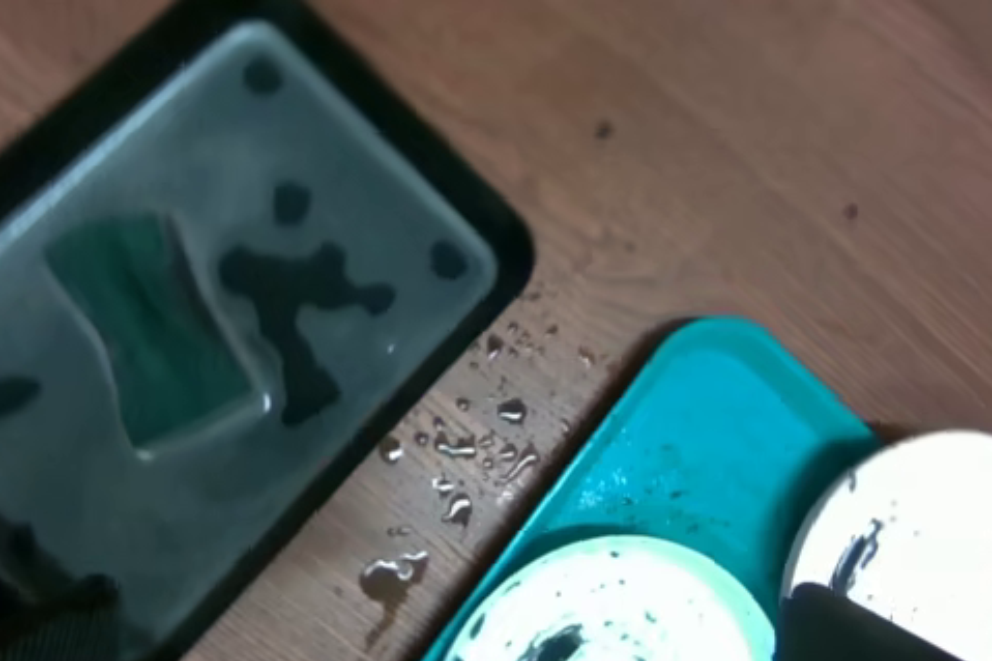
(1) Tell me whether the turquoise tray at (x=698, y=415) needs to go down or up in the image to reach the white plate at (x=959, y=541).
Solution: Down.
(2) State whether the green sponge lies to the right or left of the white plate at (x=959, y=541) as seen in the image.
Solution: Left.
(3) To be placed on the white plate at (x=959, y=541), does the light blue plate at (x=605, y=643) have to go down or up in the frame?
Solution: Up.
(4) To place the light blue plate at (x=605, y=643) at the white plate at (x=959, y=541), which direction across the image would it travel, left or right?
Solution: Right.
